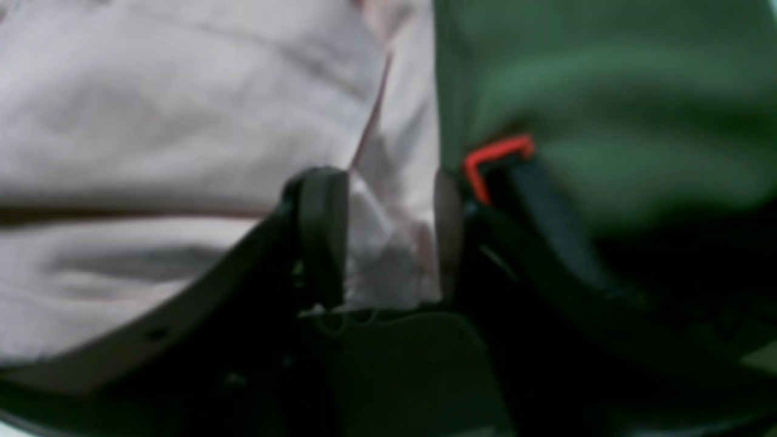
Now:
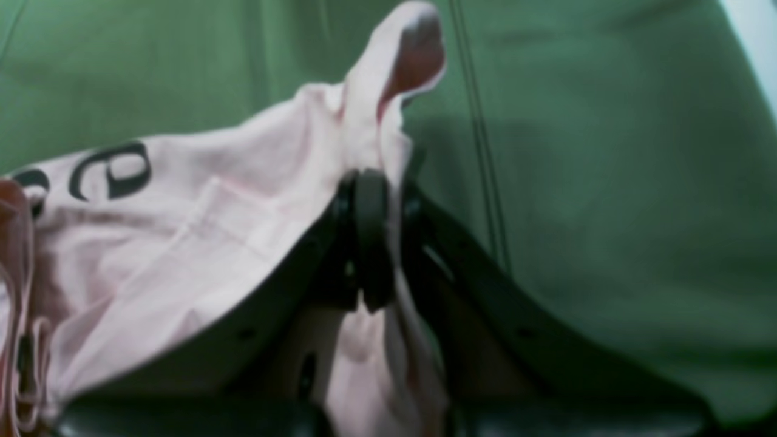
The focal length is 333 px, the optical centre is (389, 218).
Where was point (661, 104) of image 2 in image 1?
out of view
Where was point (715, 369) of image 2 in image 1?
[645, 135]
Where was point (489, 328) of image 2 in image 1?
on the gripper
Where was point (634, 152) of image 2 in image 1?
out of view
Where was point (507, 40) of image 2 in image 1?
out of view
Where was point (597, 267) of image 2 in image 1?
[519, 24]
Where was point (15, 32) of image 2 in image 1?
out of view
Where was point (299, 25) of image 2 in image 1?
out of view
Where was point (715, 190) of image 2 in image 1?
out of view
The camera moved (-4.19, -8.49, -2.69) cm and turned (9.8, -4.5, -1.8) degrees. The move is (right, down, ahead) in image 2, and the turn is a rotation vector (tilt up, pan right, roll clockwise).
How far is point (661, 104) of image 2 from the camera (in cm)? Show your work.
In image 1: out of view, so can't triangulate
Estimated depth ≈ 19.9 cm
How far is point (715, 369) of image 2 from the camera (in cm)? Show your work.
In image 1: (645, 135)
Lens distortion: small
Without the rotation = (645, 135) rotated by (-9.8, 4.5, 1.8) degrees = (683, 199)
Shift in y = 199 − 369 = -170 px
Pixels from centre = 199 − 218 = -19 px
Depth = (focal length × move down − pixels from centre × move ahead) / shift = (333 × (-8.49) − (-19) × (-2.69)) / (-170) = (-2827.17 − 51.11) / (-170) = -2878.28 / (-170) = 16.9 cm
